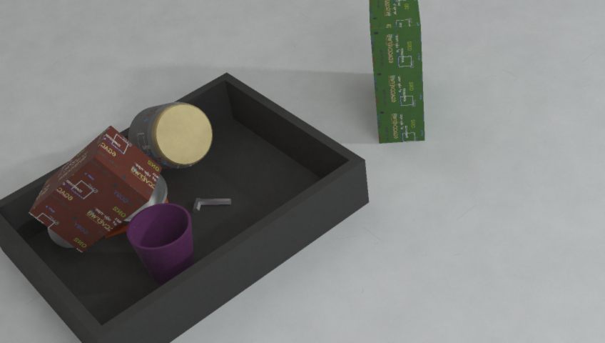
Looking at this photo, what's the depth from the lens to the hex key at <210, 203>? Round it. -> roughly 120 centimeters
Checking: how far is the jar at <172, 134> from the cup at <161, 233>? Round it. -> roughly 13 centimeters
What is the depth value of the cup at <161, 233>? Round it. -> roughly 112 centimeters
